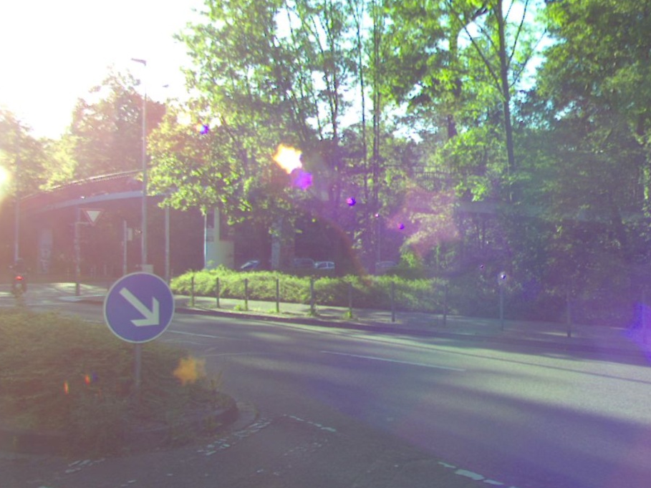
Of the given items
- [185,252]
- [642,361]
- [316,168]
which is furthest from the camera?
[185,252]

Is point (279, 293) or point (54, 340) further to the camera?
point (279, 293)

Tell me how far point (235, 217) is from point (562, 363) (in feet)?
70.1

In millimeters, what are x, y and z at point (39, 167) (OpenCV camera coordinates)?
(-22093, -5853, 61393)

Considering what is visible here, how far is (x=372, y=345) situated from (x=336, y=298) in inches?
380

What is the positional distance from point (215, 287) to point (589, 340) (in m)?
18.4

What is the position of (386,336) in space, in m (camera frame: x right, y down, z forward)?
(1.29, 1.87, 14.80)

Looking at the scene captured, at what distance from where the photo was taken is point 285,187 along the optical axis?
2303 cm

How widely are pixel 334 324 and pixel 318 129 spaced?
29.6 feet

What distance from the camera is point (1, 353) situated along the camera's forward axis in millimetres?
7445

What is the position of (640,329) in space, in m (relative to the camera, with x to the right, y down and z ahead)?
(6.50, 1.74, 13.95)

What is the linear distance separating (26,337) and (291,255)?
31648 millimetres

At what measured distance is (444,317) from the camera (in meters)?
18.1

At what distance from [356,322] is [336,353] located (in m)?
5.70

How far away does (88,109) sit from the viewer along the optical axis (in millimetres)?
78220

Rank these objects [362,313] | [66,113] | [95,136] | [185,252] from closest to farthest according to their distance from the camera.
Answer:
1. [362,313]
2. [185,252]
3. [95,136]
4. [66,113]

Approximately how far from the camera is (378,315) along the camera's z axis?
62.9 ft

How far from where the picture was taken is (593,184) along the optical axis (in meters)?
17.8

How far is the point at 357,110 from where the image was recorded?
2747cm

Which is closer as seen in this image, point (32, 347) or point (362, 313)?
point (32, 347)

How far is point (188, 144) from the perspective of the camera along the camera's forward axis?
30.0m

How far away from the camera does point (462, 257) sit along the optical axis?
34115mm
